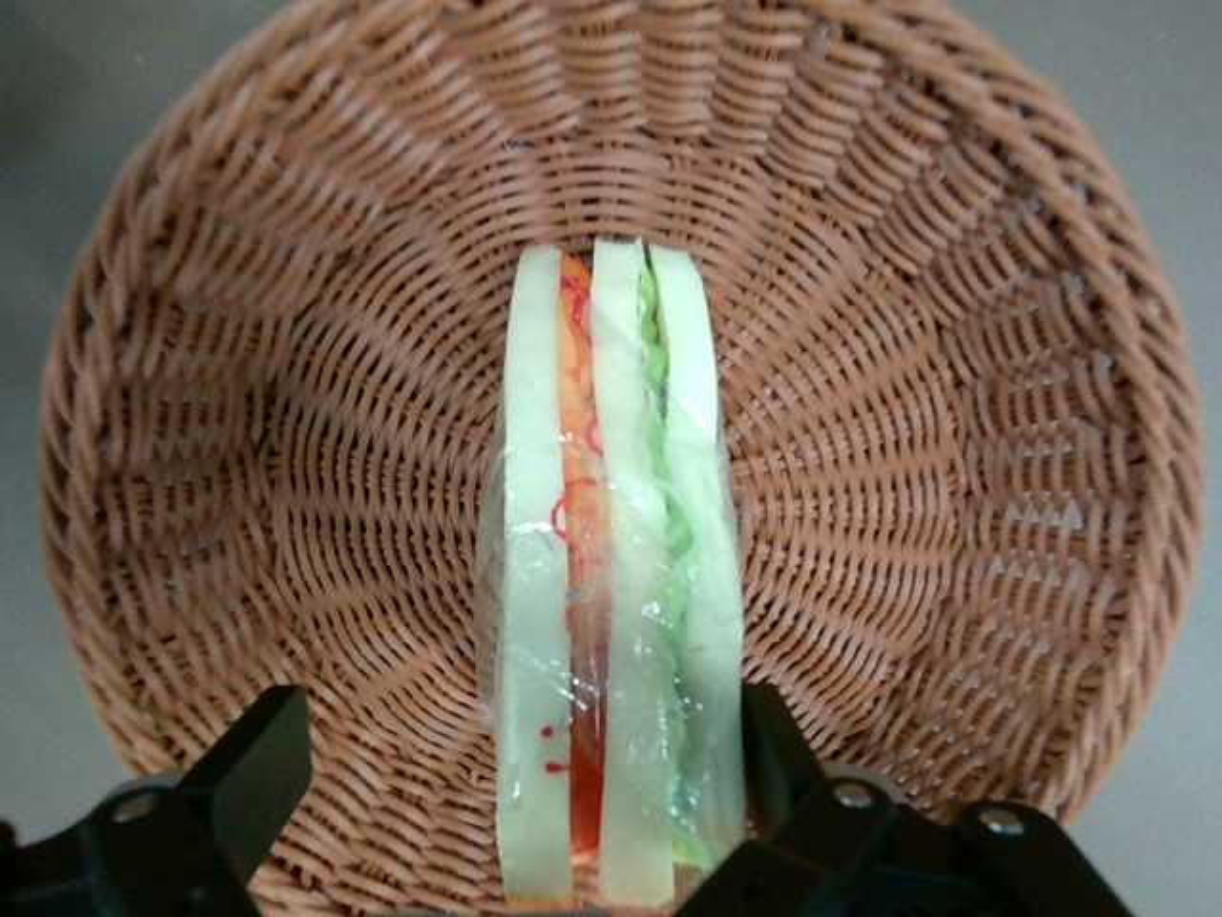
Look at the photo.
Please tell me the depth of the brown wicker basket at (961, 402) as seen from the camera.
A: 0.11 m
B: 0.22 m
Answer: B: 0.22 m
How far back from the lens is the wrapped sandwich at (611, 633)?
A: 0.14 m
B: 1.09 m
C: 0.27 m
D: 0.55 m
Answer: A: 0.14 m
